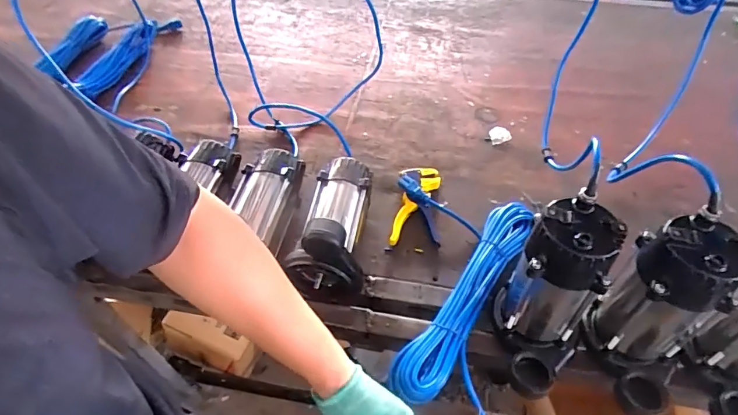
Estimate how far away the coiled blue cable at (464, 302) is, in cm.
66.7
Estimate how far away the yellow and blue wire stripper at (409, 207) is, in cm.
80.4
